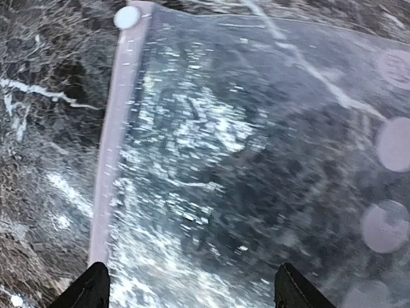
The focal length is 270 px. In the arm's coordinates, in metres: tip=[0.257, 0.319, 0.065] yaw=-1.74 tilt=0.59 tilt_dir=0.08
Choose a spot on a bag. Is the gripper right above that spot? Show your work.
Bag: pixel (263, 155)
Spot straight below the gripper: (208, 244)
Error right in the image ≈ 0.030 m
Error up in the image ≈ 0.049 m
Image right, in the arm's axes = (cos(yaw), sin(yaw)) = (cos(-1.74), sin(-1.74)) = (-0.168, -0.986)
Image up, in the arm's axes = (-sin(yaw), cos(yaw)) = (0.986, -0.168)
Move = error right * image right + error up * image up = 0.030 * (-0.168, -0.986) + 0.049 * (0.986, -0.168) = (0.043, -0.038) m
Target = tip + move = (0.257, 0.319) + (0.043, -0.038) = (0.300, 0.281) m
Distance to move = sqrt(0.043^2 + (-0.038)^2) = 0.057 m
Lined up (within 0.02 m)? 0.057 >= 0.02, so no
